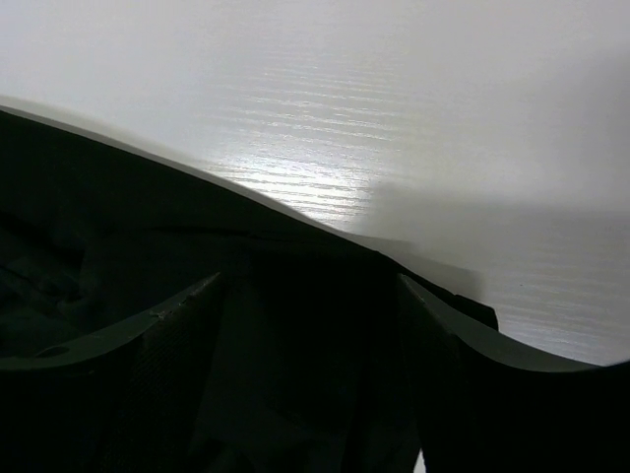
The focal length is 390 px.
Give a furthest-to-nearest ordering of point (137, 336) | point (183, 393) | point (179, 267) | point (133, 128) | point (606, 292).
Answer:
point (133, 128) → point (179, 267) → point (606, 292) → point (183, 393) → point (137, 336)

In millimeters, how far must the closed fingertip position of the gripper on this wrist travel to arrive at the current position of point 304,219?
37

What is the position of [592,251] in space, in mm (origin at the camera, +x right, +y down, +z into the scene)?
(100, 7, 142)

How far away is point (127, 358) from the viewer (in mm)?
77

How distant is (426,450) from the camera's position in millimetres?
105

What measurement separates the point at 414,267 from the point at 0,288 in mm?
246

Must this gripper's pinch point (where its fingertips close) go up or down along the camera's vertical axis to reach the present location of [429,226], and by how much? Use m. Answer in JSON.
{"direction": "up", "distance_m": 0.022}

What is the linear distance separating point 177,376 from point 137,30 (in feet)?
0.565

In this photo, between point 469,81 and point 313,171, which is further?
point 313,171

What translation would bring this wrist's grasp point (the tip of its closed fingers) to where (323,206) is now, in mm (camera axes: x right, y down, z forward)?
(6, -31, 23)

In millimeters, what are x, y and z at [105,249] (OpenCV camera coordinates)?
(-106, 8, 186)

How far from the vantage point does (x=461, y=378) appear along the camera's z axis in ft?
0.255

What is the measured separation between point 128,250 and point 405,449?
156mm

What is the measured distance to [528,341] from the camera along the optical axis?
0.153 meters

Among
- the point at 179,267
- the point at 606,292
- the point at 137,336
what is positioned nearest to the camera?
the point at 137,336

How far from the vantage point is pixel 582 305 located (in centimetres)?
14.5

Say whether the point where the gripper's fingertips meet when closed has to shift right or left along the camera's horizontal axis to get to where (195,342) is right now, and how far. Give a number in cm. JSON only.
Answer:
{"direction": "left", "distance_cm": 3.3}

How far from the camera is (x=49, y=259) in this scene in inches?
8.32

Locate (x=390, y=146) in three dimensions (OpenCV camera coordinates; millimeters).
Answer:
(27, -36, 159)

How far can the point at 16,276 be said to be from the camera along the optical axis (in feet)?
0.731

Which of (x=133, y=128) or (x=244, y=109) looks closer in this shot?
(x=244, y=109)

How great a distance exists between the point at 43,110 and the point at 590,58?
26.5 centimetres

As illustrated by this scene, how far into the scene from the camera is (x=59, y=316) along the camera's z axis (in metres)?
0.215

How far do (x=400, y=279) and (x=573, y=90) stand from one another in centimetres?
9.2

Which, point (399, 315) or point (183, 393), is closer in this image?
point (183, 393)

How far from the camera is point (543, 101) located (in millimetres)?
140

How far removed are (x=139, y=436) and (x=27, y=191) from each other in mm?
200
